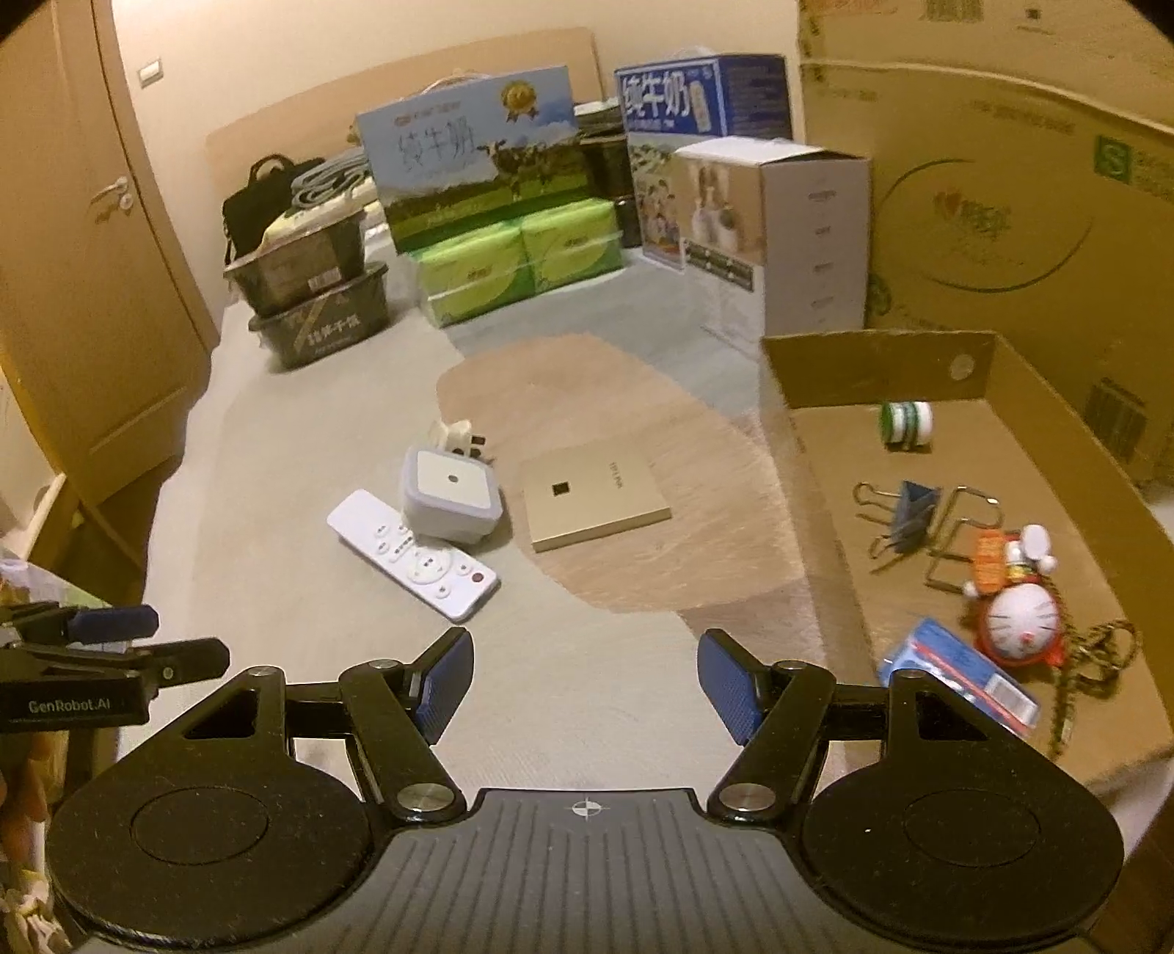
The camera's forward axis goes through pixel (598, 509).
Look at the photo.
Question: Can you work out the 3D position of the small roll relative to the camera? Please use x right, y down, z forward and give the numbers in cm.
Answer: (22.1, -5.8, 33.0)

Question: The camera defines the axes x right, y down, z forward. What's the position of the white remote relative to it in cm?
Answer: (-11.0, 3.0, 33.4)

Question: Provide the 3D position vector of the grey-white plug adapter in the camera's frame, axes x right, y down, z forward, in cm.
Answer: (-8.3, -0.7, 33.1)

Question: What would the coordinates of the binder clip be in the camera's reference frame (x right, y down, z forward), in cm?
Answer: (17.8, 0.4, 26.8)

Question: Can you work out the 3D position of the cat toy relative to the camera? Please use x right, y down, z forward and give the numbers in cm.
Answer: (20.4, 5.5, 19.4)

